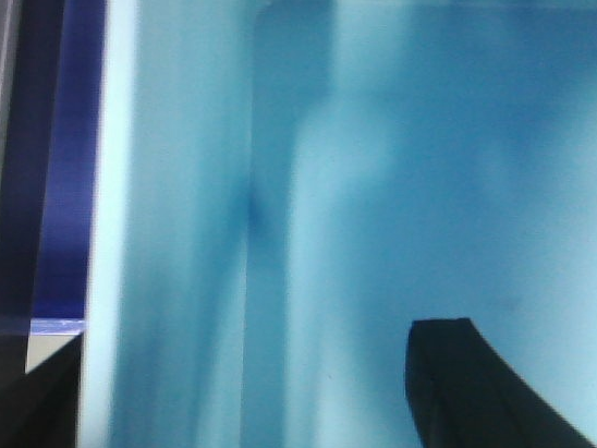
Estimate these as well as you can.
Question: Find the distance between point <393, 196> and point <278, 418>. (Unit: cm)
Answer: 8.2 cm

Question: Find the distance between point <65, 25> and point <431, 276>. (Unit: cm)
Answer: 16.3 cm

Question: Find the distance between point <110, 372> and point <282, 71>. (Unit: cm)
Answer: 12.9 cm

Question: I'd like the distance from the camera to point <282, 71>. (Unit: cm)
Answer: 18.1 cm

Question: From where this photo was taken, how far away is point <278, 418> (cm)?
Answer: 18.1 cm

Question: distance from camera to point <65, 25> (cm)?
Answer: 20.2 cm

Question: Which one is farther, camera-wise: point <101, 352> or point <431, 276>?
Answer: point <431, 276>

